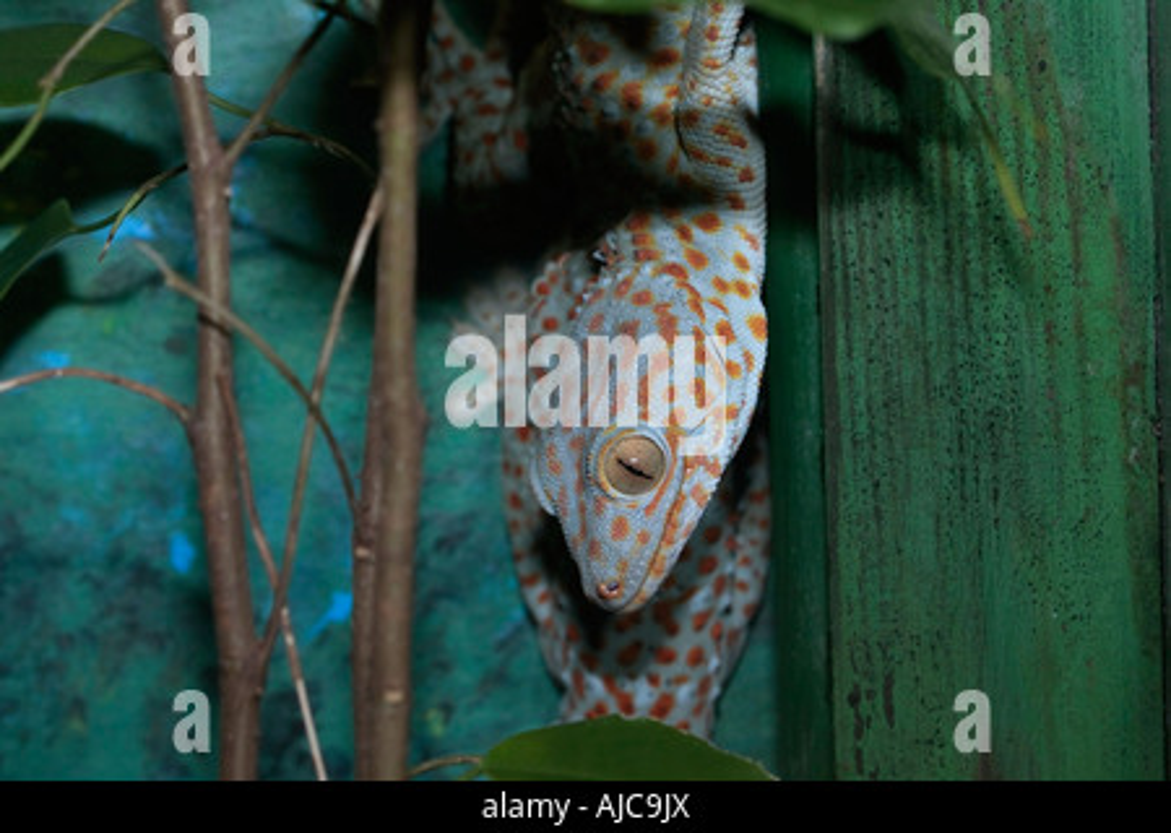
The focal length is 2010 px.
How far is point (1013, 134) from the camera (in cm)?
39.5
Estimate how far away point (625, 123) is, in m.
0.463
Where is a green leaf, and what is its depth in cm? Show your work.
Pixel: (615, 756)
Endpoints: (487, 753), (774, 779)
Size in pixels = √((774 − 487)² + (779 − 753)²) = 288 px
Actual size ≈ 4.4 cm
Depth = focal length × actual size ÷ size in pixels = 2010 × 4.4 ÷ 288 = 30.7 cm
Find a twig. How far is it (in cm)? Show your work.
Pixel: (318, 378)
Endpoints: (282, 581), (376, 191)
Size in pixels = √((376 − 282)² + (581 − 191)²) = 401 px
Actual size ≈ 6.2 cm
Depth = focal length × actual size ÷ size in pixels = 2010 × 6.2 ÷ 401 = 31.1 cm
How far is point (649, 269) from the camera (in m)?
0.454
